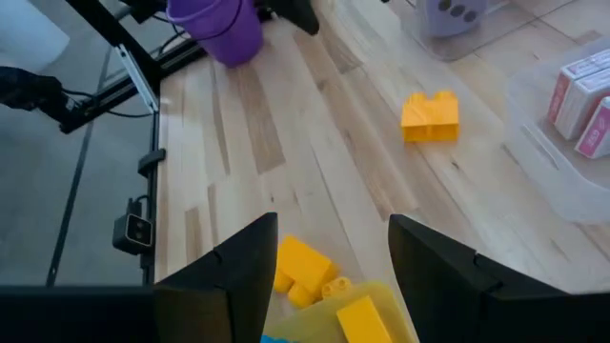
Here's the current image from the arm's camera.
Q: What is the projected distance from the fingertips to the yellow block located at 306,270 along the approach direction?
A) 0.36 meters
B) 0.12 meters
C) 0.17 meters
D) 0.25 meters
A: C
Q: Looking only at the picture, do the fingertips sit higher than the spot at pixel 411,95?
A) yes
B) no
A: B
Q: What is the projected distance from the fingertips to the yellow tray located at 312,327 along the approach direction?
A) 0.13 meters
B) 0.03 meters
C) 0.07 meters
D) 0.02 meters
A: A
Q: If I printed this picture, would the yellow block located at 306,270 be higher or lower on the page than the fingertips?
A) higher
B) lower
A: B
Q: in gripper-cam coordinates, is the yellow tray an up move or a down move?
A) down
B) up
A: A
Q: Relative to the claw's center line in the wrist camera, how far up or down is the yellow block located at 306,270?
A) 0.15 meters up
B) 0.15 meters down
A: B
